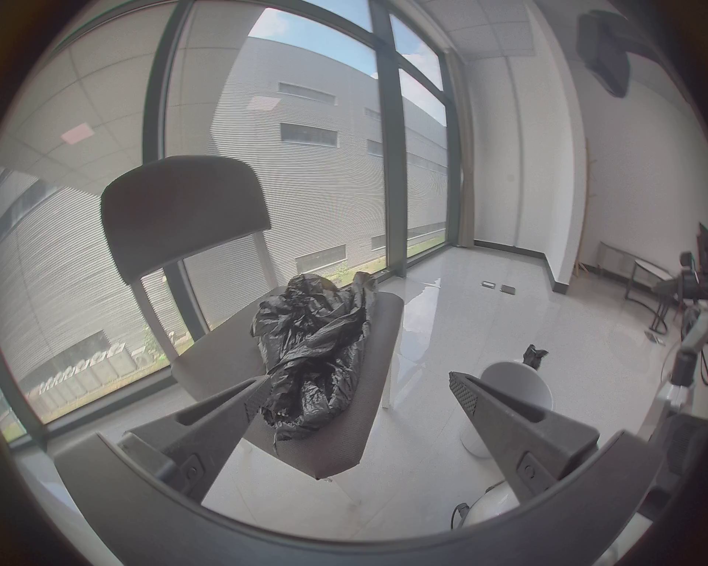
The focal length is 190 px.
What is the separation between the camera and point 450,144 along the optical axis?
2.030 m

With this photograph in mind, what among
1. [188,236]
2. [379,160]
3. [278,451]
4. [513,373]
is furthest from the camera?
[379,160]

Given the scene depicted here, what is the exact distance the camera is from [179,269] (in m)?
0.535

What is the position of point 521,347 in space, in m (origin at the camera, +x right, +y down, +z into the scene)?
(0.842, 0.322, 0.740)

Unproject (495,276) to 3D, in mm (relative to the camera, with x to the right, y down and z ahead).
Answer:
(1328, -66, 1537)

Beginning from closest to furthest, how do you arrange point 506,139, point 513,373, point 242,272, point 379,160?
point 513,373 → point 242,272 → point 379,160 → point 506,139

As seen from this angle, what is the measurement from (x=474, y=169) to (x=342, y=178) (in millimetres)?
2221

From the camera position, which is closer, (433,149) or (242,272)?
(242,272)

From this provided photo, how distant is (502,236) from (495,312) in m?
1.918

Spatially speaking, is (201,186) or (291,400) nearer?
(291,400)

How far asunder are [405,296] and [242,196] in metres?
1.155

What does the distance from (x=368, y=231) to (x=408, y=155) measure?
87.5 centimetres

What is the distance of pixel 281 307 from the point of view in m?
0.288

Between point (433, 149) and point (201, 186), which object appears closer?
point (201, 186)

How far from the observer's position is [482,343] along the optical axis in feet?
2.699

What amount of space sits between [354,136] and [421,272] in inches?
49.42

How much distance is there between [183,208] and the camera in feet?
0.900

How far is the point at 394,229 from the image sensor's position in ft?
5.013

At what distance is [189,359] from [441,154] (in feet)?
9.327

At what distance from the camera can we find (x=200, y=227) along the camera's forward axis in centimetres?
31.4

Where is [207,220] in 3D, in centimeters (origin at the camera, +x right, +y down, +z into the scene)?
(-30.5, -13.0, 32.5)

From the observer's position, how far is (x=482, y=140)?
1.900 metres

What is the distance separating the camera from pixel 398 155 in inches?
49.70
